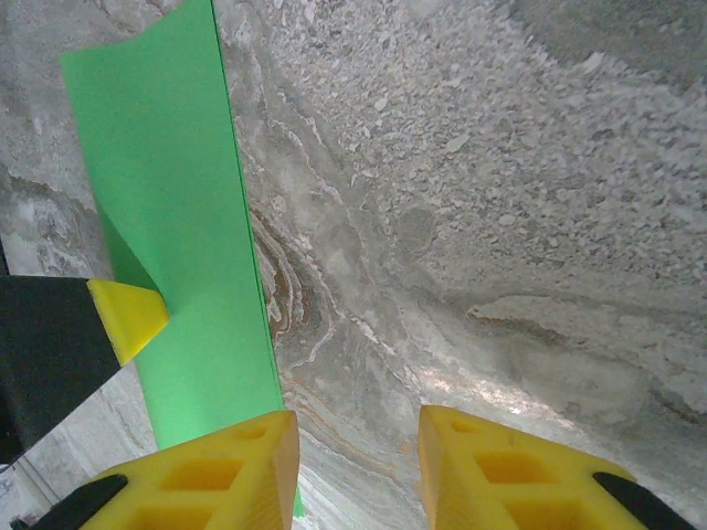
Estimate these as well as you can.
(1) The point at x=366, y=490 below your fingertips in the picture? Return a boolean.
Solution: True.
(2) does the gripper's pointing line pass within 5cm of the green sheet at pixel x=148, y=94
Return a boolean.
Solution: False
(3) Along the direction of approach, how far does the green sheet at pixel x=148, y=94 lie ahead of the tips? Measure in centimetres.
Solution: About 12cm.
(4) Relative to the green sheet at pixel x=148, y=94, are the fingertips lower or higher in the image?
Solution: Lower.
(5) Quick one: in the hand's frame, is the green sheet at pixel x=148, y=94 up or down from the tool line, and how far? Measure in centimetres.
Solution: 6cm up.
